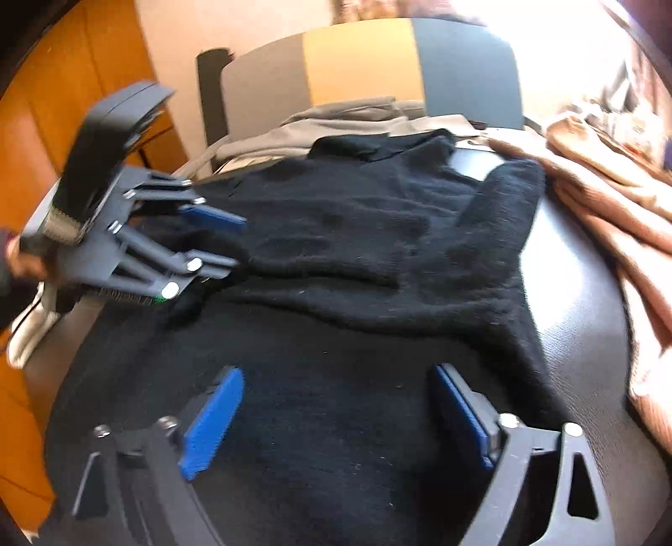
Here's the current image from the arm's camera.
Question: Guess how far point (x=317, y=357) is from the lens.
A. 0.128 m B. 0.088 m
Answer: A.

Question: distance from camera to point (x=428, y=503)?
A. 0.071 m B. 0.153 m
Answer: A.

Question: Say which is nearer to the lens: point (x=400, y=398) or point (x=371, y=164).
A. point (x=400, y=398) B. point (x=371, y=164)
Answer: A.

Question: Give me the difference in range between point (x=441, y=264) and point (x=225, y=418), the first being farther.
A. 0.050 m B. 0.028 m C. 0.016 m D. 0.009 m
Answer: A.

Question: How much distance separates the camera from point (x=426, y=400)?
A. 0.060 m B. 0.035 m C. 0.020 m D. 0.103 m
Answer: D.

